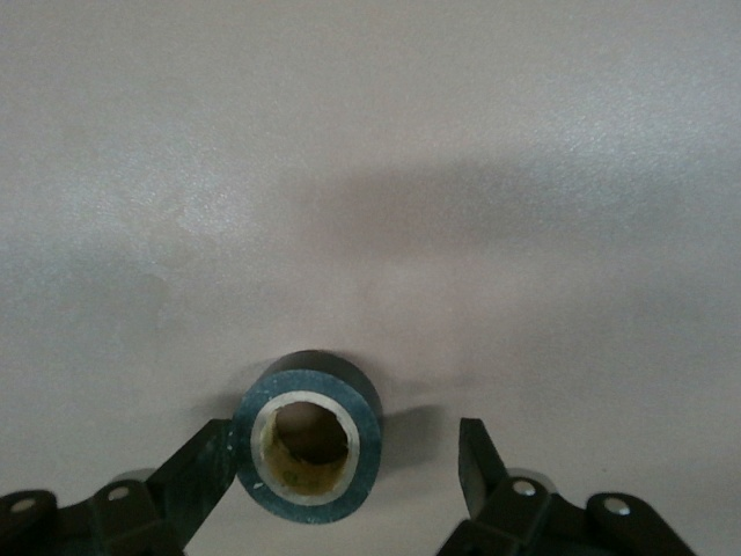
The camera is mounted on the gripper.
The left-right offset of the tape roll at x=310, y=438 with respect to the end effector is 1.2cm left.
Viewed through the wrist-mounted camera, the tape roll at x=310, y=438 is displaced vertically from the gripper's boresight by 0.7cm up.
